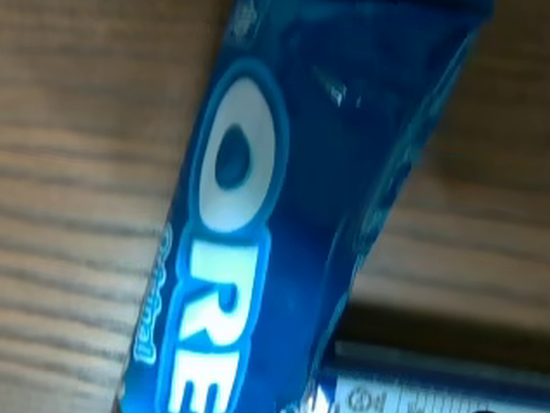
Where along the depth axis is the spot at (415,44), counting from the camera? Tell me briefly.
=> 10.7 cm.
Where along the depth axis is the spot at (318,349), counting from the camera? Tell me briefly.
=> Roughly 12.8 cm from the viewpoint.
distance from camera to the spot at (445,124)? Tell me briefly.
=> I'd say 14.7 cm.
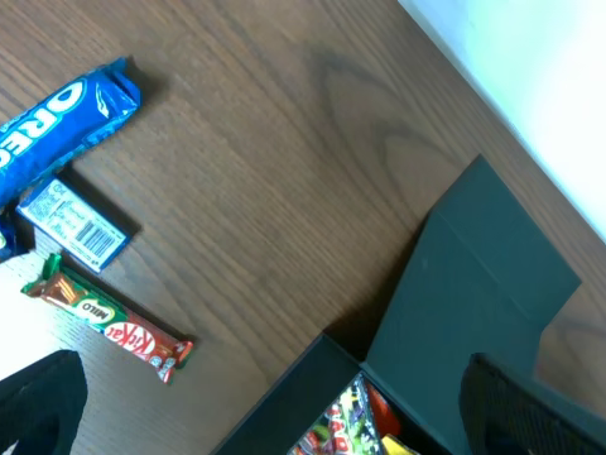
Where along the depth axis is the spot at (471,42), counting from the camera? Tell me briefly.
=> 40.0 cm.
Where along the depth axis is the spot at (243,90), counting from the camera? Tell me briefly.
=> Roughly 35.5 cm from the viewpoint.
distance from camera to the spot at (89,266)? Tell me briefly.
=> I'd say 30.7 cm.
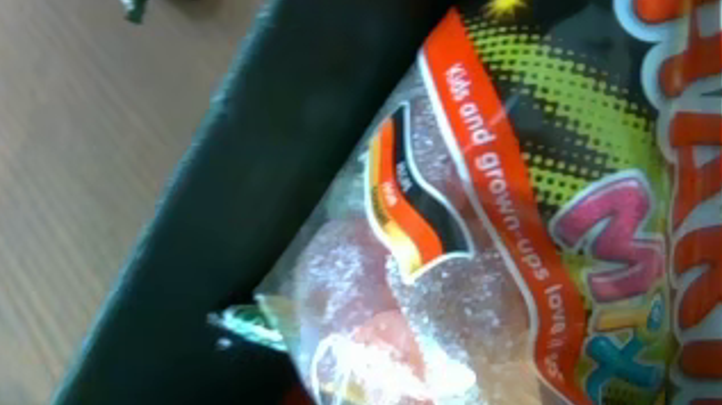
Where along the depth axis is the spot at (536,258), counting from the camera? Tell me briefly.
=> 9.3 cm.
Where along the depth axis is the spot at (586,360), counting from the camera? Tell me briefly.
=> Roughly 9.3 cm from the viewpoint.
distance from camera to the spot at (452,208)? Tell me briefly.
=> I'd say 9.6 cm.
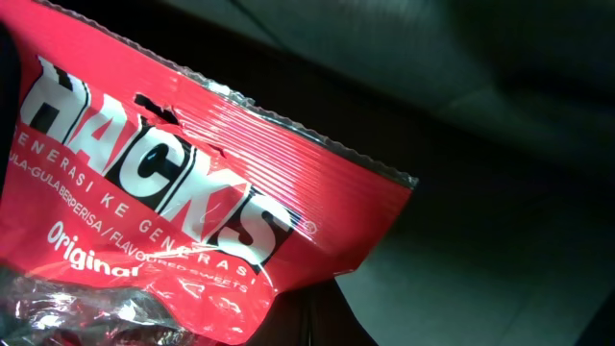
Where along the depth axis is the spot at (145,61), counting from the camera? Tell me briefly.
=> 8.0 cm.
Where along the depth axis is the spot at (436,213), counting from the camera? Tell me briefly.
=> Roughly 11.1 cm from the viewpoint.
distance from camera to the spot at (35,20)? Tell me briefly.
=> I'd say 8.5 cm.
